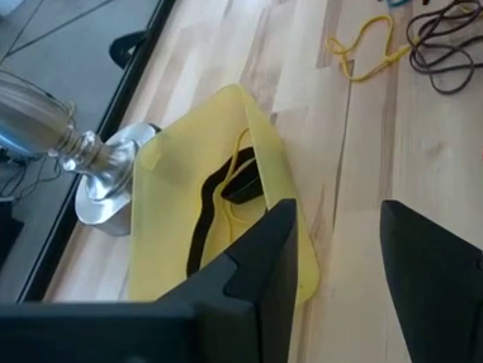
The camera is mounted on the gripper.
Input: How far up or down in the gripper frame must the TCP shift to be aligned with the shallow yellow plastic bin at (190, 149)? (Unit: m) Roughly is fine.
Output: down by 0.08 m
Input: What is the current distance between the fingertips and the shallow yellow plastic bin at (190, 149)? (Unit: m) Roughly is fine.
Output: 0.31 m
